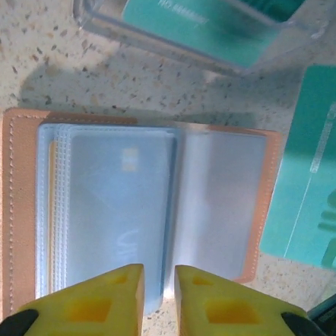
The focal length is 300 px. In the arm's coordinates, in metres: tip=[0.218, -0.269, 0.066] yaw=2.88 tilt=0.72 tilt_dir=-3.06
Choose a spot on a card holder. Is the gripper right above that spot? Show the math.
Card holder: pixel (140, 211)
Where the gripper would land: (96, 234)
Error right in the picture ≈ 0.022 m
Error up in the picture ≈ 0.005 m
Picture right, in the arm's axes = (cos(yaw), sin(yaw)) = (cos(2.88), sin(2.88)) = (-0.966, 0.259)
Picture up, in the arm's axes = (-sin(yaw), cos(yaw)) = (-0.259, -0.966)
Move = error right × picture right + error up × picture up = 0.022 × (-0.966, 0.259) + 0.005 × (-0.259, -0.966) = (-0.023, 0.001) m
New position = tip + move = (0.218, -0.269) + (-0.023, 0.001) = (0.195, -0.268) m
Distance to move = √((-0.023)² + 0.001²) = 0.023 m
Lined up (within 0.02 m)? 0.023 ≥ 0.02, so no
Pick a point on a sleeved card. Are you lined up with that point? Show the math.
Sleeved card: pixel (117, 211)
Where the gripper would land: (96, 234)
Error right in the picture ≈ 0.010 m
Error up in the picture ≈ 0.008 m
Picture right, in the arm's axes = (cos(yaw), sin(yaw)) = (cos(2.88), sin(2.88)) = (-0.966, 0.259)
Picture up, in the arm's axes = (-sin(yaw), cos(yaw)) = (-0.259, -0.966)
Move = error right × picture right + error up × picture up = 0.010 × (-0.966, 0.259) + 0.008 × (-0.259, -0.966) = (-0.012, -0.005) m
New position = tip + move = (0.218, -0.269) + (-0.012, -0.005) = (0.206, -0.274) m
Distance to move = √((-0.012)² + (-0.005)²) = 0.013 m
Lined up (within 0.02 m)? 0.013 < 0.02, so yes
